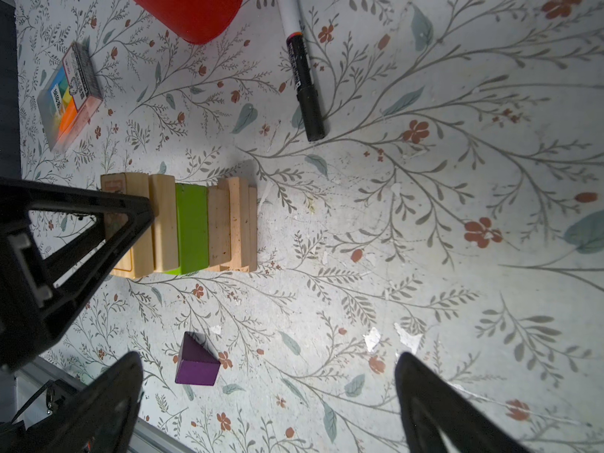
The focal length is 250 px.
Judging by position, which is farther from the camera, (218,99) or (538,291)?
(218,99)

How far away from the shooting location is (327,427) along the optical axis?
0.740ft

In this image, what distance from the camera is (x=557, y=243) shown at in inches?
6.62

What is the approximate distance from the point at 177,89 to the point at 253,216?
0.174 metres

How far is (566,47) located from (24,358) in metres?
0.295

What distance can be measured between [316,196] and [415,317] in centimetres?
11.3

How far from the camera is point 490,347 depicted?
0.182m

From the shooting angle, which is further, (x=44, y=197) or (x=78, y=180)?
(x=78, y=180)

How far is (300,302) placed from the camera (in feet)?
0.753

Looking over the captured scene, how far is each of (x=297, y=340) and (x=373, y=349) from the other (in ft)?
0.211

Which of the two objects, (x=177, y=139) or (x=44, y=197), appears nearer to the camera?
(x=44, y=197)

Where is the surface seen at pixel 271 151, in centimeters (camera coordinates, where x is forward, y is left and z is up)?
(23.3, 3.0, 6.6)

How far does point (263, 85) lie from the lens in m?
0.233

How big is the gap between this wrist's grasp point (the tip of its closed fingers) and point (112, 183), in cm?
13.1

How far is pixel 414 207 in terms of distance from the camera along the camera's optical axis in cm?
19.3

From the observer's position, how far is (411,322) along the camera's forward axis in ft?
0.649

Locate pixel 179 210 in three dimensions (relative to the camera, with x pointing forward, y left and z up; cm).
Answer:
(16.5, 8.4, 1.1)

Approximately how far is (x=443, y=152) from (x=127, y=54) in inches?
15.12

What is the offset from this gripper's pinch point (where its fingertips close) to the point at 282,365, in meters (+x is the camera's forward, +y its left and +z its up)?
(0.145, 0.007, -0.073)

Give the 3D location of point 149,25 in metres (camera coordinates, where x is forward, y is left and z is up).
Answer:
(0.287, 0.189, 0.233)

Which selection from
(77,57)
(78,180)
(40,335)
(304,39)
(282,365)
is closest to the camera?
(40,335)

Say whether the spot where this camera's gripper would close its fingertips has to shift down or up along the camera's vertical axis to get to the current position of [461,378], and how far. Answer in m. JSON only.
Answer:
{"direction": "down", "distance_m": 0.047}

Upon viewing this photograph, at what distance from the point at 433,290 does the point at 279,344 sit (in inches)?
5.39

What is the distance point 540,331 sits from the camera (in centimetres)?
17.3

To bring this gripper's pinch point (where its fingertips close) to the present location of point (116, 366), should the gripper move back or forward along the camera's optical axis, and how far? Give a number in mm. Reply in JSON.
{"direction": "back", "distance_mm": 19}

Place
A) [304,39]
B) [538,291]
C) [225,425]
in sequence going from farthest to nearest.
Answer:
[225,425] > [304,39] > [538,291]

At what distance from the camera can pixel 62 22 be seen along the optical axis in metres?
0.362
